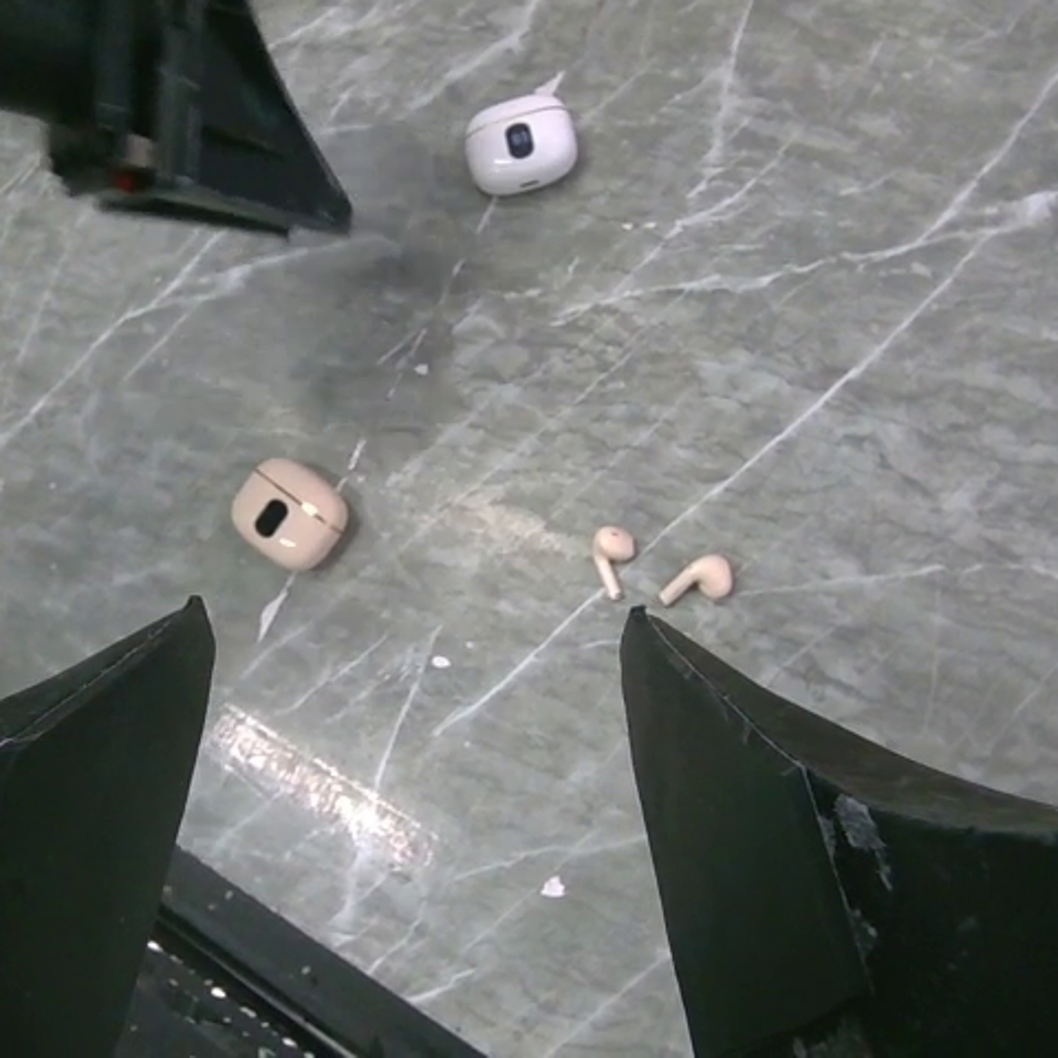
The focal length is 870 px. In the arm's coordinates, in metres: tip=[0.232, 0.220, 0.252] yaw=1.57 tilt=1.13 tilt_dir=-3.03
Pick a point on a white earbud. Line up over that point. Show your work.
White earbud: at (708, 574)
Where the gripper would land: (578, 697)
Error right in the picture: about 0.058 m
Error up in the picture: about 0.049 m
Picture right, in the arm's axes = (cos(yaw), sin(yaw)) = (cos(1.57), sin(1.57)) = (0.001, 1.000)
Picture up, in the arm's axes = (-sin(yaw), cos(yaw)) = (-1.000, 0.001)
Move = error right * picture right + error up * picture up = 0.058 * (0.001, 1.000) + 0.049 * (-1.000, 0.001) = (-0.049, 0.058) m
New position = tip + move = (0.232, 0.220) + (-0.049, 0.058) = (0.183, 0.278) m
Length of the move = sqrt((-0.049)^2 + 0.058^2) = 0.076 m
Already lined up (within 0.02 m)? 0.076 >= 0.02, so no
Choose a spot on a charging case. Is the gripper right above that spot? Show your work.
Charging case: at (523, 144)
Where the gripper would land: (578, 697)
Error right in the picture: about -0.013 m
Error up in the picture: about 0.260 m
Picture right, in the arm's axes = (cos(yaw), sin(yaw)) = (cos(1.57), sin(1.57)) = (0.001, 1.000)
Picture up, in the arm's axes = (-sin(yaw), cos(yaw)) = (-1.000, 0.001)
Move = error right * picture right + error up * picture up = -0.013 * (0.001, 1.000) + 0.260 * (-1.000, 0.001) = (-0.260, -0.013) m
New position = tip + move = (0.232, 0.220) + (-0.260, -0.013) = (-0.028, 0.207) m
Length of the move = sqrt((-0.260)^2 + (-0.013)^2) = 0.260 m
Lined up (within 0.02 m)? 0.260 >= 0.02, so no
